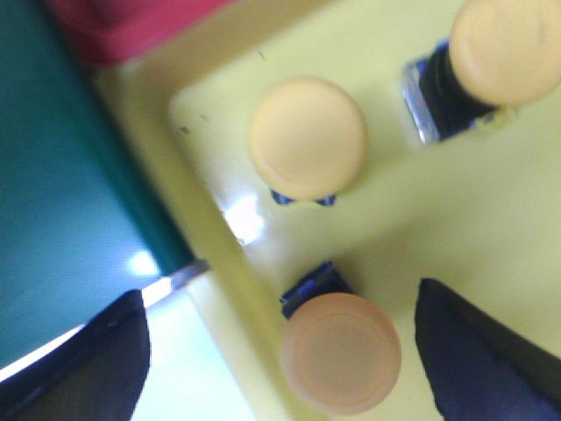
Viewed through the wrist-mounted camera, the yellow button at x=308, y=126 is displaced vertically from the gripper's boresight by 45 mm up.
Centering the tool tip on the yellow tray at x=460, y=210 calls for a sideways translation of 83 mm to the right.
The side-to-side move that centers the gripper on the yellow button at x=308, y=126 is 6 mm to the right.
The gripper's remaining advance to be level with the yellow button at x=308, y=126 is 37 mm.
